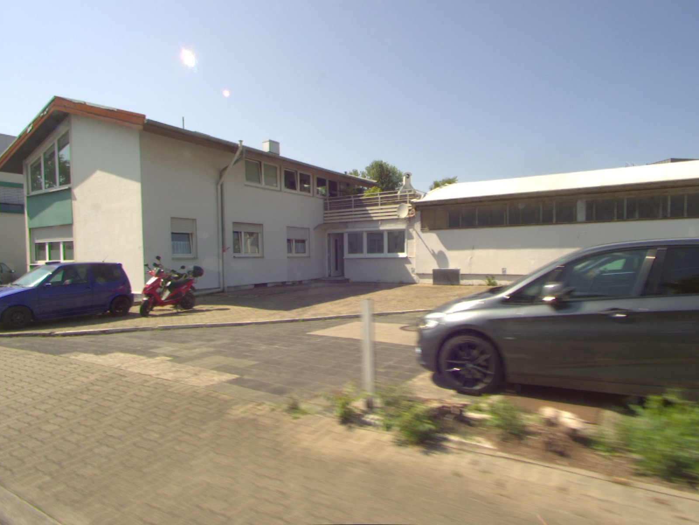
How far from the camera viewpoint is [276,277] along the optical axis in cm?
1893

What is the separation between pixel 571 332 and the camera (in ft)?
13.1

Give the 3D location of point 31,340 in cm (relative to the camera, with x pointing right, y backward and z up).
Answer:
(-586, -805, -138)

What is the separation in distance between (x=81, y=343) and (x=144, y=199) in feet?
24.0

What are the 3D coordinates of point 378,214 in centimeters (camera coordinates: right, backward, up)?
(135, -2024, 217)

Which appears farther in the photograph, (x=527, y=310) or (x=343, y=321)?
(x=343, y=321)

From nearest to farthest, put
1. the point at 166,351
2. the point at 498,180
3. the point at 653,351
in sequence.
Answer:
1. the point at 653,351
2. the point at 166,351
3. the point at 498,180

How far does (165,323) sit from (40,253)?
12.6m

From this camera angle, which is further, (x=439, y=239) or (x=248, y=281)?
(x=439, y=239)

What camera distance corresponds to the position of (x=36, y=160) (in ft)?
59.0

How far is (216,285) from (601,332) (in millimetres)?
14328

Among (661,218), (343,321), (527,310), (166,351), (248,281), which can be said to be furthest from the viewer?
(248,281)

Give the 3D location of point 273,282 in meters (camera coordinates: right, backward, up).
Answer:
(-3.30, -18.81, -0.85)

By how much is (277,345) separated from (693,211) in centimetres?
1454

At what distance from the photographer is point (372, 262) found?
20.5 meters

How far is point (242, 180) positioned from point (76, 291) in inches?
323

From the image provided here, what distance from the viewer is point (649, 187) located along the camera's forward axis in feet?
47.8

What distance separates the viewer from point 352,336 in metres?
7.85

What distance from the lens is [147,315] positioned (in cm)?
1083

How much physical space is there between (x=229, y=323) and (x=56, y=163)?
47.1ft

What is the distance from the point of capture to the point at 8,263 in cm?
2453

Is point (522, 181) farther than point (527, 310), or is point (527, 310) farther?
point (522, 181)

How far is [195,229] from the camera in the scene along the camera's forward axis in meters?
15.5
